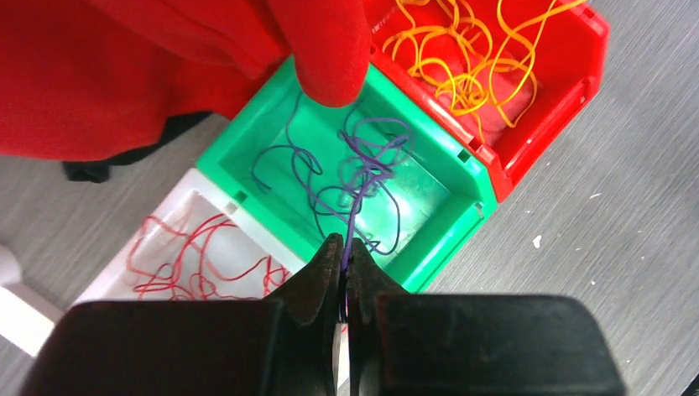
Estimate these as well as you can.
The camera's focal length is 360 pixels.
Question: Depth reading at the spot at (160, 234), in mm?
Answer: 224 mm

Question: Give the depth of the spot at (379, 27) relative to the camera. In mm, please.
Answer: 296 mm

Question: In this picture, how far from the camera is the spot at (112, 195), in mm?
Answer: 298 mm

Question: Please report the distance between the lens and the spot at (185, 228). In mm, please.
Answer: 235 mm

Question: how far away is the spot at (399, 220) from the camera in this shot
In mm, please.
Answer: 304 mm

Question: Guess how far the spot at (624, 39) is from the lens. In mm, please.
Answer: 310 mm

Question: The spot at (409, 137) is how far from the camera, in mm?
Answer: 260 mm

